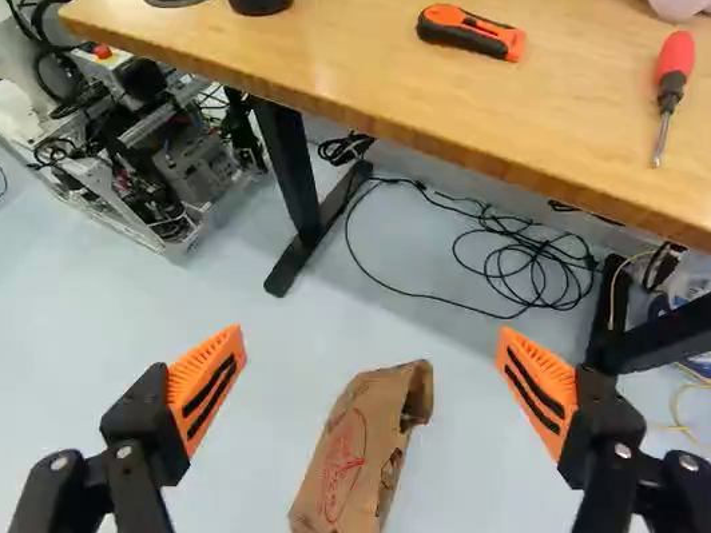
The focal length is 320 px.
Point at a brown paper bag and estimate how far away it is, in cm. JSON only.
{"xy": [352, 474], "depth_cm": 52.2}
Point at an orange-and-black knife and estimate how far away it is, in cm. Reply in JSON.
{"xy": [473, 35], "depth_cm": 28.8}
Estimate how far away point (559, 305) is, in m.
0.934
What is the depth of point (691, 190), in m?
0.216
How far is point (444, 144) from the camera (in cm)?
24.6
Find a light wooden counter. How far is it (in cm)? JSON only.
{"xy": [330, 43], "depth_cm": 30.0}
